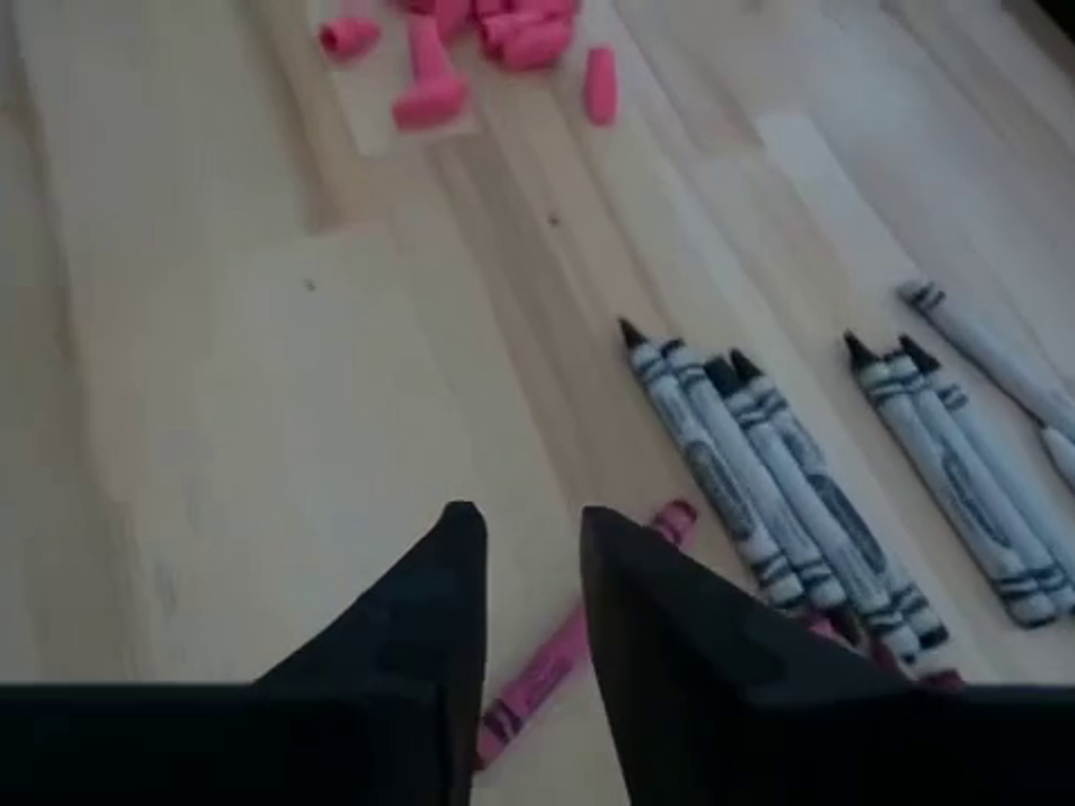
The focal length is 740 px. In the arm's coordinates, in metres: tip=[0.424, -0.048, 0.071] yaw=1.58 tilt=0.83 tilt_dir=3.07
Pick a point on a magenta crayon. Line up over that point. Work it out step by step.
Magenta crayon: at (561, 657)
Going straight down, the gripper lands at: (488, 623)
Gap right in the image ~ 0.017 m
Gap up in the image ~ -0.008 m
Image right, in the arm's axes = (cos(yaw), sin(yaw)) = (cos(1.58), sin(1.58)) = (-0.009, 1.000)
Image up, in the arm's axes = (-sin(yaw), cos(yaw)) = (-1.000, -0.009)
Move = gap right * image right + gap up * image up = 0.017 * (-0.009, 1.000) + (-0.008) * (-1.000, -0.009) = (0.008, 0.017) m
Goal = tip + move = (0.424, -0.048) + (0.008, 0.017) = (0.432, -0.031) m
Distance to move = sqrt(0.008**2 + 0.017**2) = 0.019 m
Already lined up (within 0.02 m)? 0.019 < 0.02, so yes
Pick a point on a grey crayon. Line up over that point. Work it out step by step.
Grey crayon: at (1029, 605)
Going straight down, the gripper lands at: (488, 623)
Gap right in the image ~ 0.140 m
Gap up in the image ~ 0.005 m
Image right, in the arm's axes = (cos(yaw), sin(yaw)) = (cos(1.58), sin(1.58)) = (-0.009, 1.000)
Image up, in the arm's axes = (-sin(yaw), cos(yaw)) = (-1.000, -0.009)
Move = gap right * image right + gap up * image up = 0.140 * (-0.009, 1.000) + 0.005 * (-1.000, -0.009) = (-0.006, 0.140) m
Goal = tip + move = (0.424, -0.048) + (-0.006, 0.140) = (0.418, 0.092) m
Distance to move = sqrt((-0.006)**2 + 0.140**2) = 0.140 m
Already lined up (within 0.02 m)? 0.140 >= 0.02, so no
